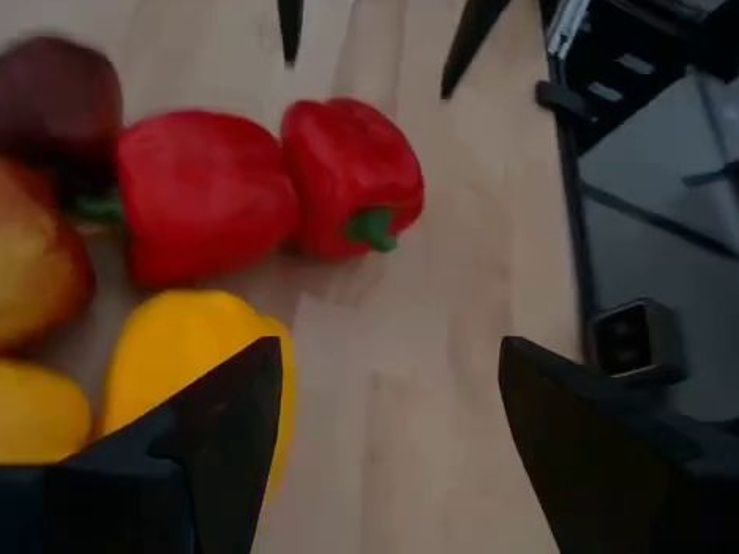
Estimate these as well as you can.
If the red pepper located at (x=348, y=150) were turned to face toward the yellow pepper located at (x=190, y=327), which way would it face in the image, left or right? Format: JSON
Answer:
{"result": "left"}
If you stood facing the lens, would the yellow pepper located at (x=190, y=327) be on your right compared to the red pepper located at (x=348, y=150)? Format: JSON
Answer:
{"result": "yes"}
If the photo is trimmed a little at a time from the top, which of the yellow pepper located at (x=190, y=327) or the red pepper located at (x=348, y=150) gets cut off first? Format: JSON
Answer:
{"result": "the red pepper"}
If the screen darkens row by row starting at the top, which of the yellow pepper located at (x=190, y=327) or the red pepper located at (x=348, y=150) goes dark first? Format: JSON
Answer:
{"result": "the red pepper"}
